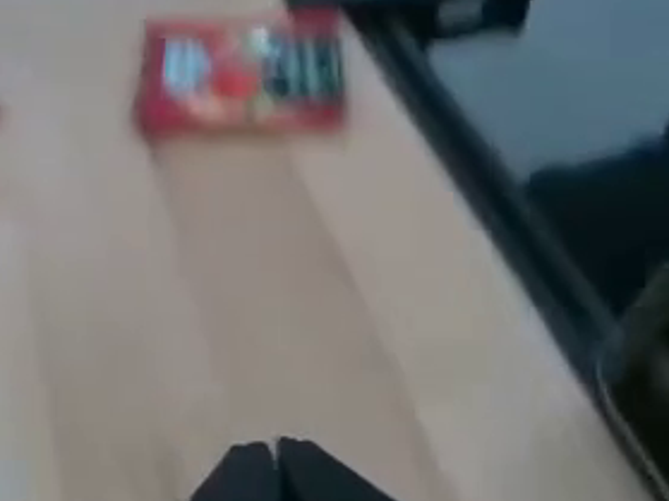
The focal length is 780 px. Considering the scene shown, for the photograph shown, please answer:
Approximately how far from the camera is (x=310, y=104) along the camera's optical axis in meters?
0.283

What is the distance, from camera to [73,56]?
305mm

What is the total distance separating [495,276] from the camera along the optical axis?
0.785 feet

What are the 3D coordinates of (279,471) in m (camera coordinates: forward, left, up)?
(0.091, 0.007, -0.026)

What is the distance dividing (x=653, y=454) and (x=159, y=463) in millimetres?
114

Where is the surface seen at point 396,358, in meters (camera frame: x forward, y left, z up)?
(0.217, -0.016, -0.030)

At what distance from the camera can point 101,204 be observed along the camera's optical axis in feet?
0.821

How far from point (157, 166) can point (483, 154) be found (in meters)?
0.110

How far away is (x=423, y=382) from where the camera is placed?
21.3cm

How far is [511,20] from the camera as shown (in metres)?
0.622

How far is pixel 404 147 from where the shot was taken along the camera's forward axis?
27.5cm

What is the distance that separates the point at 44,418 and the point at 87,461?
0.019m

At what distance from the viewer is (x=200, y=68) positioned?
293mm

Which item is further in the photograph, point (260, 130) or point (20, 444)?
point (260, 130)

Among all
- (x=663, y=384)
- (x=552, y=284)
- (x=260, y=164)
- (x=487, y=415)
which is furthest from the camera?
(x=260, y=164)

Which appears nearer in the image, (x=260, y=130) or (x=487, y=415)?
(x=487, y=415)

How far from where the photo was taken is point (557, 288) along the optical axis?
23.7 centimetres

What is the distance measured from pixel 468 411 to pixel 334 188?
89 mm

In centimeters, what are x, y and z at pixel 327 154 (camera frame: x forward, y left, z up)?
(27.1, 0.4, 3.2)

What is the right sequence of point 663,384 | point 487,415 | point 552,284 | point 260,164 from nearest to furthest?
point 663,384 < point 487,415 < point 552,284 < point 260,164

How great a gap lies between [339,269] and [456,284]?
0.112ft

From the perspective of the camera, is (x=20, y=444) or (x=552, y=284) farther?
(x=552, y=284)
